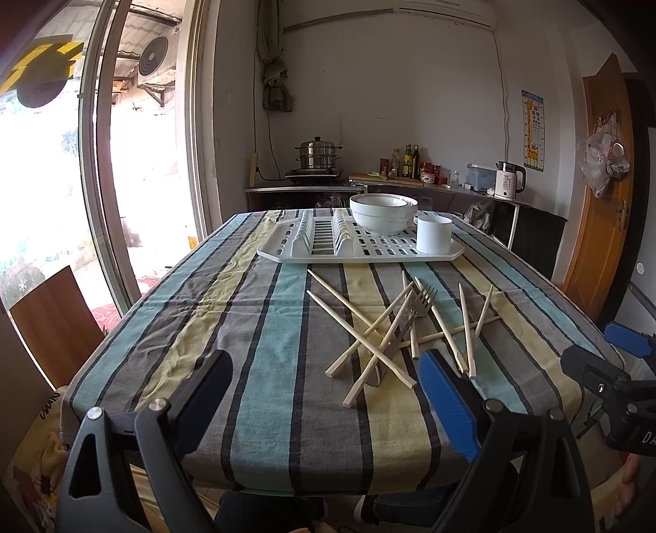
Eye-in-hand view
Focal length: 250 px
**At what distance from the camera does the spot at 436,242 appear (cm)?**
41.9 cm

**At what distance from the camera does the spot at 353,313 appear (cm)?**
30.0 cm

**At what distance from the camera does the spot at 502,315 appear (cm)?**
28.1 cm

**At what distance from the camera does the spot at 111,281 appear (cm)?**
73.9 cm

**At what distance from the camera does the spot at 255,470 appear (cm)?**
13.7 cm

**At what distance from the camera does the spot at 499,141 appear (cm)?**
135.7 cm

